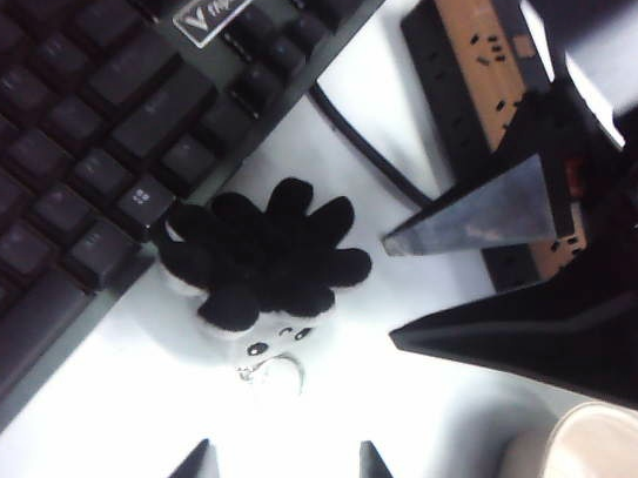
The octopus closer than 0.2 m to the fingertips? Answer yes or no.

yes

